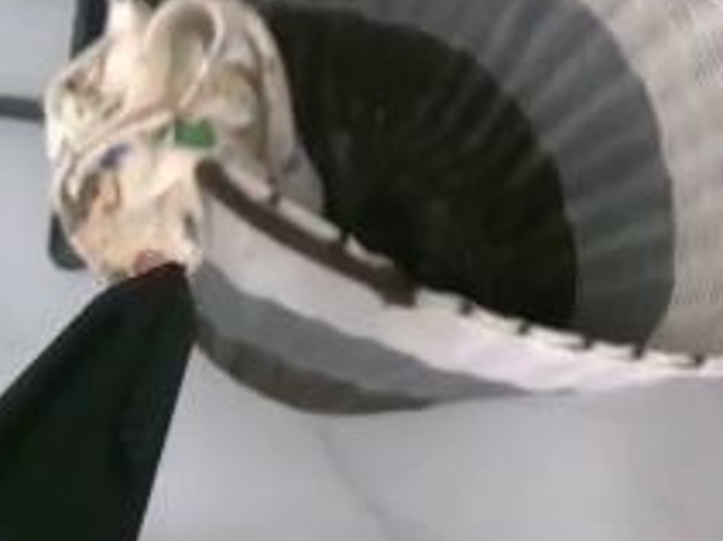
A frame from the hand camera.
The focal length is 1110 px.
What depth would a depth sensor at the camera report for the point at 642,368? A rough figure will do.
It's roughly 63 cm from the lens.

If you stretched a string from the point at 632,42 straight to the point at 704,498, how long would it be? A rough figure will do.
Around 51 cm, point to point.

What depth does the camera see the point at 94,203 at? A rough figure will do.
Estimated at 60 cm.

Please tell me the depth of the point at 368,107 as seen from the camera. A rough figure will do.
Close to 104 cm.

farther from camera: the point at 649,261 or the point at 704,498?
That's the point at 704,498.

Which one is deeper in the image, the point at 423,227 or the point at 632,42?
The point at 423,227 is deeper.

